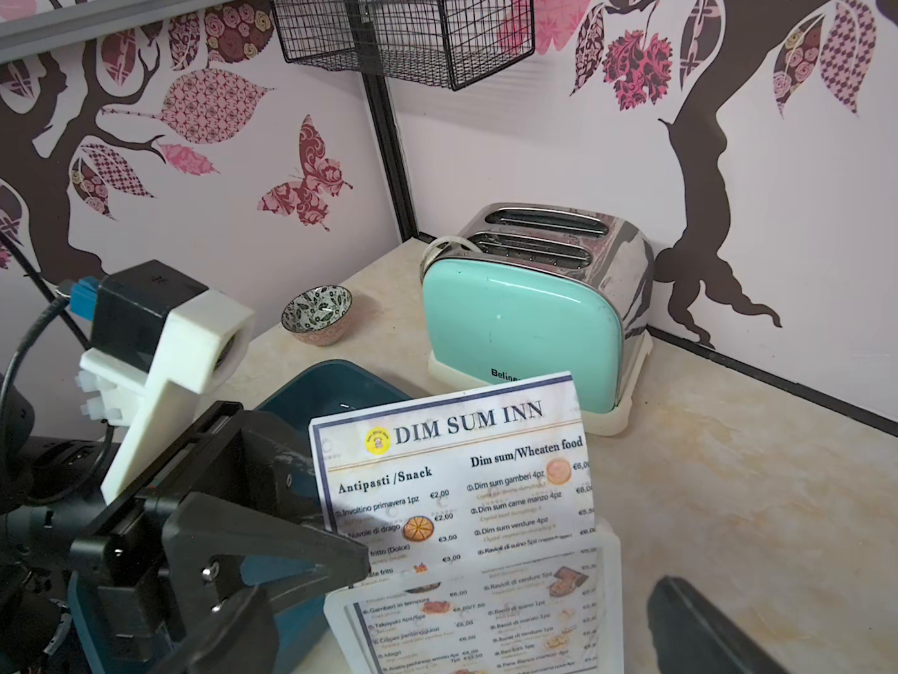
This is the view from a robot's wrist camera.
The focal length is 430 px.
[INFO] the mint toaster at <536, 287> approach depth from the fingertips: 14.5 in
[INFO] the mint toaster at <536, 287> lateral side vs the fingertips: right
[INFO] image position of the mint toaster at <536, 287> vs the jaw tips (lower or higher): higher
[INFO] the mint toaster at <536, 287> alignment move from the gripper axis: 2.8 in to the right; 1.8 in down
